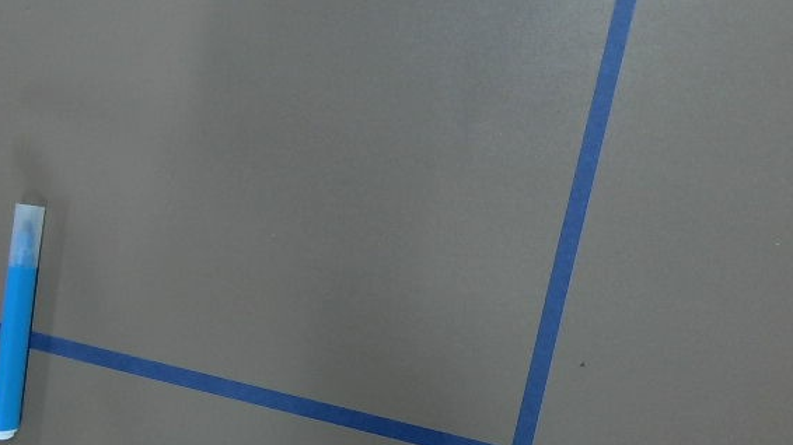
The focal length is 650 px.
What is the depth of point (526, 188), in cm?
34.3
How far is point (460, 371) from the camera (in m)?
0.34
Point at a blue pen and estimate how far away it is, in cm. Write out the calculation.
Location: (14, 323)
Edge pixels: (2, 439), (30, 204)
Apparent size = √((30 - 2)² + (439 - 204)²) = 237 px
True size ≈ 13.2 cm
Distance from the camera = focal length × true size / apparent size = 650 × 13.2 / 237 = 36.2 cm
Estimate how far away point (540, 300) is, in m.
0.34
